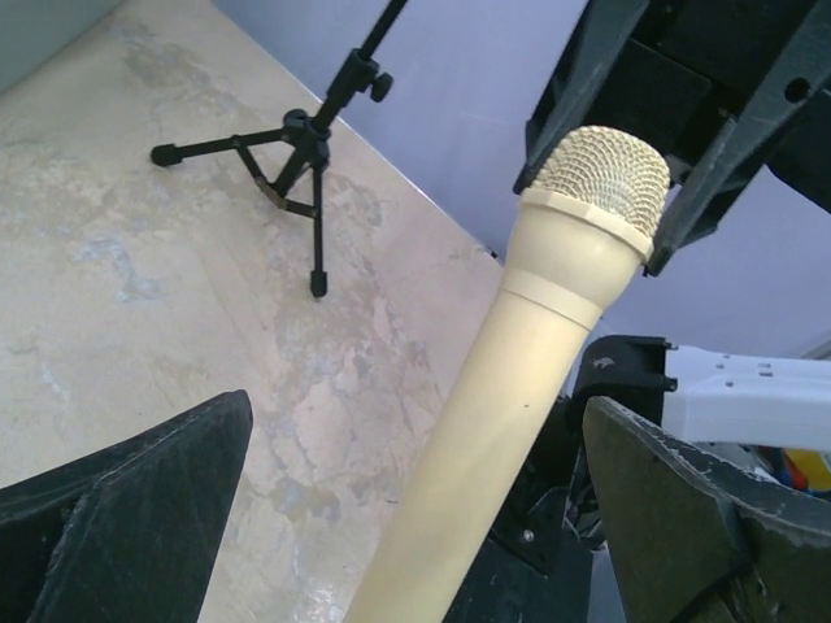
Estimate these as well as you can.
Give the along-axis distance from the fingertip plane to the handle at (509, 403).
0.8 in along the approach axis.
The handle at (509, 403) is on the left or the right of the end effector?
Right, that's it.
